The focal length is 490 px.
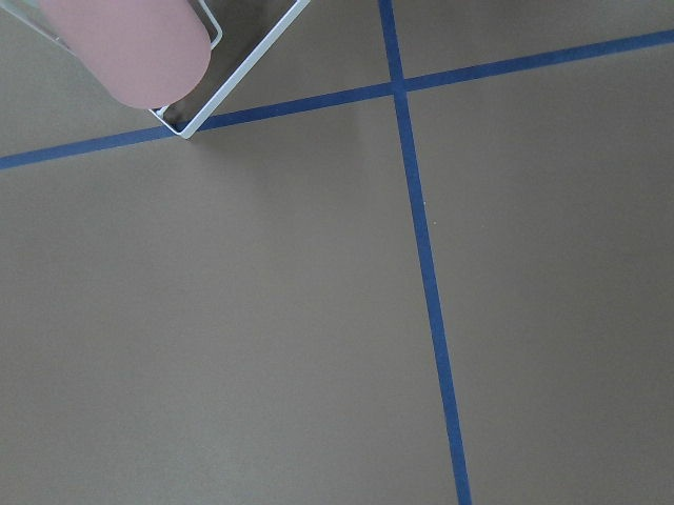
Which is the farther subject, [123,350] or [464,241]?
[123,350]

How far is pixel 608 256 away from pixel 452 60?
18.5 centimetres

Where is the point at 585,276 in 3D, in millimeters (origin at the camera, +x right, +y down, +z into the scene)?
(182, 15, 359)

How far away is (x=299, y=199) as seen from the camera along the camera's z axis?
0.379 m

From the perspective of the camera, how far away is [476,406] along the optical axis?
1.206 ft

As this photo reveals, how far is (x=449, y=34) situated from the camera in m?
0.367

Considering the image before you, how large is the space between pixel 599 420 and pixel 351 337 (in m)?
0.192

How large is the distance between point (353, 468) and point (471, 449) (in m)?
0.091

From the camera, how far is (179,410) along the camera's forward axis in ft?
1.279

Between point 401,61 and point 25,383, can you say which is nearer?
point 401,61

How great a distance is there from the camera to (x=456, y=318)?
369 millimetres

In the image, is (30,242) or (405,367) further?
(30,242)

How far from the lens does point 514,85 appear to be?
0.363 metres

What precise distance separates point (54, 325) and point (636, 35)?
50.1cm

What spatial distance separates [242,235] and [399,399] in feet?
0.574

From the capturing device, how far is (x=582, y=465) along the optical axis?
1.183 ft

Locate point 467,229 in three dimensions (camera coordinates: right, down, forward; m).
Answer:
(0.097, -0.019, 0.367)

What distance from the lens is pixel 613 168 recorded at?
14.03 inches

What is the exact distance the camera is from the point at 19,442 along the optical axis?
0.403 metres

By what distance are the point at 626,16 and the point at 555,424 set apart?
0.304m

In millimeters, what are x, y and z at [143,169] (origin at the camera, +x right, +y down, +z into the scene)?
(-154, -68, 391)
